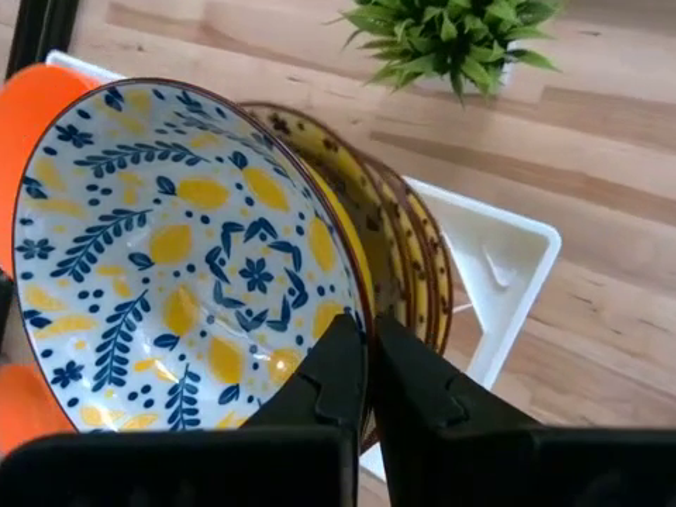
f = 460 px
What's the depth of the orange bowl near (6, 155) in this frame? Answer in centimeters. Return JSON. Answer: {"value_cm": 26.6}
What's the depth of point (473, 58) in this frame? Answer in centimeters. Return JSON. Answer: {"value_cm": 24.4}
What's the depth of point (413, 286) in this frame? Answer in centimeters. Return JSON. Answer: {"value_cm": 13.2}
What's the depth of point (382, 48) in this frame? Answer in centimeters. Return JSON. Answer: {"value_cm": 26.8}
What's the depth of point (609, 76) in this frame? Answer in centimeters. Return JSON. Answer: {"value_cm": 31.3}
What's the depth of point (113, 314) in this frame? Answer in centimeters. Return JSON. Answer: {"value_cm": 15.6}
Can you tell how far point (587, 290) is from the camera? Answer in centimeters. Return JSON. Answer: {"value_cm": 31.8}
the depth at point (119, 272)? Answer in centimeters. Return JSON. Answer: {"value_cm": 15.6}
